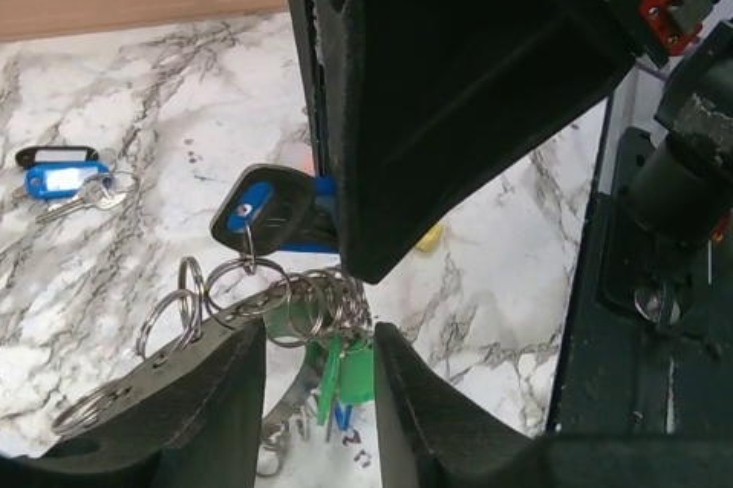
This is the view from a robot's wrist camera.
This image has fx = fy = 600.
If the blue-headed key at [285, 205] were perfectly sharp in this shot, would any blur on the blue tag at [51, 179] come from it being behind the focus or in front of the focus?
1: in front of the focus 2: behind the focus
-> 2
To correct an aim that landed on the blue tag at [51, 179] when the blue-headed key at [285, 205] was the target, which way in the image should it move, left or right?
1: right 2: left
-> 1
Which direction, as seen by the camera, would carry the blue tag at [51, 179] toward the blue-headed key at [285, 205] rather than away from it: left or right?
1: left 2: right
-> 2
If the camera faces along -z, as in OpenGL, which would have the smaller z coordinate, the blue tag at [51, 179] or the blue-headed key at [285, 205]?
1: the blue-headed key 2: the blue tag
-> 2
